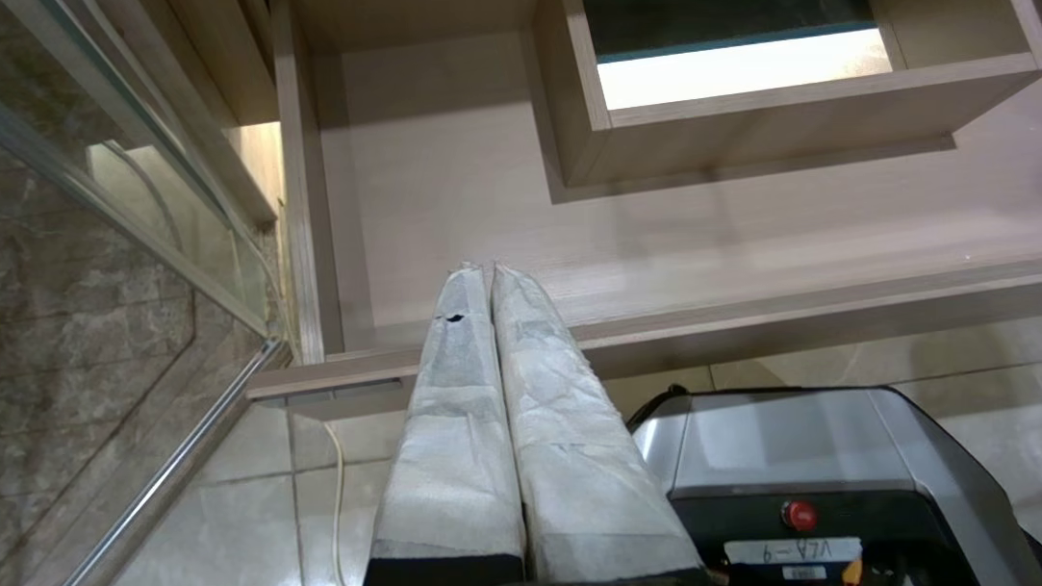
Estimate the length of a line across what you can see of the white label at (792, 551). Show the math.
Physical size: about 12.8 cm
Endpoints: (726, 553), (861, 549)
Apparent size = sqrt((861 - 726)^2 + (553 - 549)^2) = 135 px
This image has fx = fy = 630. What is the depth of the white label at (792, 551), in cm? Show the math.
Depth = focal length * physical size / apparent size = 630 * 12.8 / 135 = 59.7 cm
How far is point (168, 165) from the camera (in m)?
0.56
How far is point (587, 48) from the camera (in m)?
0.55
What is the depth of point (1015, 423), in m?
0.84
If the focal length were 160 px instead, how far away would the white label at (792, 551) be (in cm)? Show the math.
Depth = focal length * physical size / apparent size = 160 * 12.8 / 135 = 15.2 cm
